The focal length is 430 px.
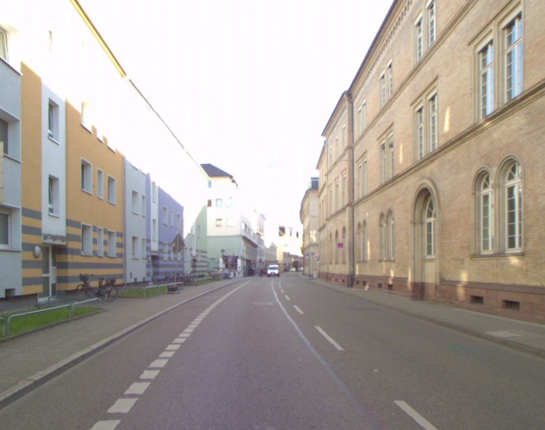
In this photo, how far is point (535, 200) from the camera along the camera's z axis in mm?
11727

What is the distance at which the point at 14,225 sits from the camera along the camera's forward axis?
1280 centimetres

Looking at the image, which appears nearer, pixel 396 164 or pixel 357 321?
pixel 357 321

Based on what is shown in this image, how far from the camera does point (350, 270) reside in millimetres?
31409

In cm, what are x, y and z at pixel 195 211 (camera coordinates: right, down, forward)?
(-828, -22, 4478)

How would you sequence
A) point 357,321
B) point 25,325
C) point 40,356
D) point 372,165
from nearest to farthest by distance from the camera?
point 40,356 < point 25,325 < point 357,321 < point 372,165

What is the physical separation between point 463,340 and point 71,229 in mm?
14149

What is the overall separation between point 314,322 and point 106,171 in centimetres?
1384

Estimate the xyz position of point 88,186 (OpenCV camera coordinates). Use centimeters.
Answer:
(-832, -124, 1901)

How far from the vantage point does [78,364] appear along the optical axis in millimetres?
6723

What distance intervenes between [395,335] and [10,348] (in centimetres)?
854

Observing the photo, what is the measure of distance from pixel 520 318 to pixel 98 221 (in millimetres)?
16726

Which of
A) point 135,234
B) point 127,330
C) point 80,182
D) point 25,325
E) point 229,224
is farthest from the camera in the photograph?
point 229,224

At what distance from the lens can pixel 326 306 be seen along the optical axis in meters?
17.4

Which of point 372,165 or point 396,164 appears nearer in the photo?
point 396,164

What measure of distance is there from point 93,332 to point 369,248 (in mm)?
20705

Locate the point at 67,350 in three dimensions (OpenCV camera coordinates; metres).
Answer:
(-3.98, 2.60, 7.75)

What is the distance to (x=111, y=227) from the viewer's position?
21368 millimetres

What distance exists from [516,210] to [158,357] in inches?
426

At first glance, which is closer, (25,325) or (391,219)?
(25,325)

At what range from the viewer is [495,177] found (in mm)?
13593

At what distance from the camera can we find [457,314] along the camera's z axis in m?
14.1

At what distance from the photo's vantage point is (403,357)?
7883 mm
